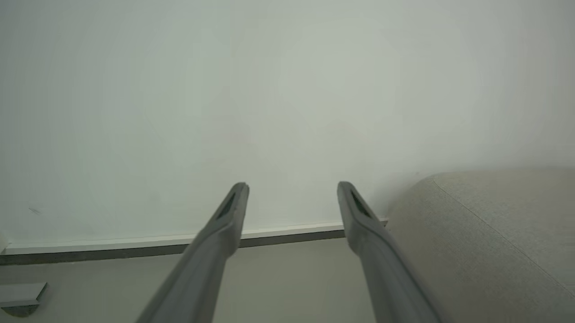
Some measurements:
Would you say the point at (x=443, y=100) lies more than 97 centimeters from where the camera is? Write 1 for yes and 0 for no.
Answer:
0
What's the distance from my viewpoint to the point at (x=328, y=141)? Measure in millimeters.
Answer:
~560 millimeters
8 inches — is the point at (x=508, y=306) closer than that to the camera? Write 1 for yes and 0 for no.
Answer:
0
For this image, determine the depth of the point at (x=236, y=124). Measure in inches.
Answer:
~19.1 inches
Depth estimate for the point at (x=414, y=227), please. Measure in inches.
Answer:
~20.6 inches
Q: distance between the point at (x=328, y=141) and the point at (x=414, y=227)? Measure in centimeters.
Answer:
~29.6 centimeters
